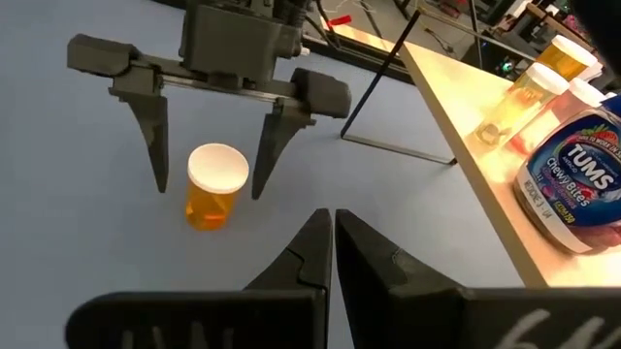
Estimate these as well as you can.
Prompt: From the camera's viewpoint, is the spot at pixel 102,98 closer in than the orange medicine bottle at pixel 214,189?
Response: nope

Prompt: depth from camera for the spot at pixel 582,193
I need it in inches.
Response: 6.7 inches.

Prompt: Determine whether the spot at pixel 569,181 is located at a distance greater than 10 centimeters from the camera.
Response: yep

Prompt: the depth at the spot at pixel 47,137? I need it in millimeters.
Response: About 273 millimeters.

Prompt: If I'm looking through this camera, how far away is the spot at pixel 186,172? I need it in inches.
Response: Looks like 11.9 inches.

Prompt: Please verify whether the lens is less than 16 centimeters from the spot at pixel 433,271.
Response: yep

